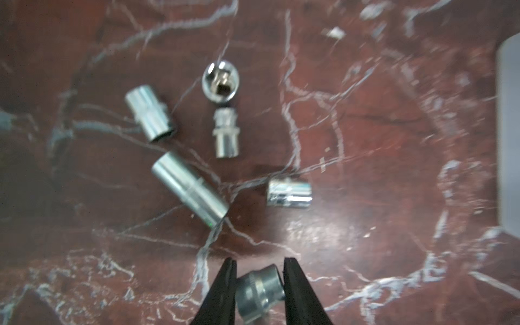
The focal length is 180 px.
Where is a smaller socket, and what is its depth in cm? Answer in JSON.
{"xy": [226, 131], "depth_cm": 10.3}
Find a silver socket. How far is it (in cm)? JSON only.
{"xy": [179, 177], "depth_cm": 10.3}
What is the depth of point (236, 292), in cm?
6.9
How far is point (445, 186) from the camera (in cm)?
13.3
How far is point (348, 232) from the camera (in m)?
0.131
